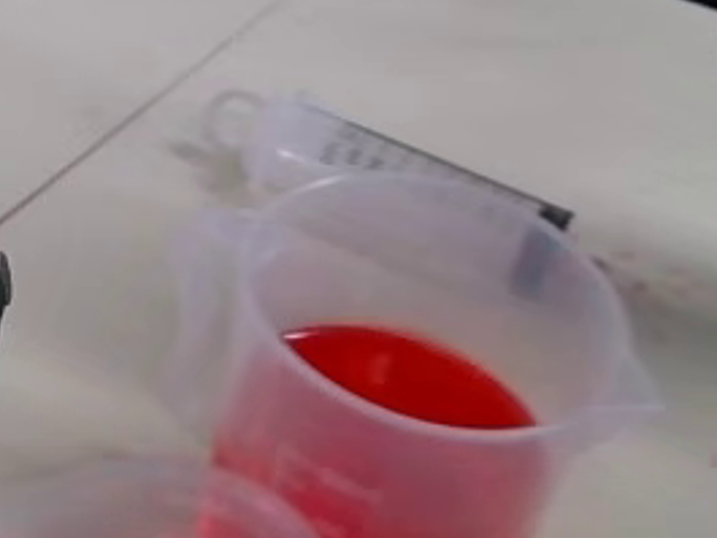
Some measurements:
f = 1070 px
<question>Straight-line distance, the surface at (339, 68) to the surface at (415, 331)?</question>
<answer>24.9 cm</answer>
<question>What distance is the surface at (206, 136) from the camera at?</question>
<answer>45.3 cm</answer>
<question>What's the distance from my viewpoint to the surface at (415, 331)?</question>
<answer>30.7 cm</answer>
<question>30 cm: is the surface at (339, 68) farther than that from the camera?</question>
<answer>Yes</answer>
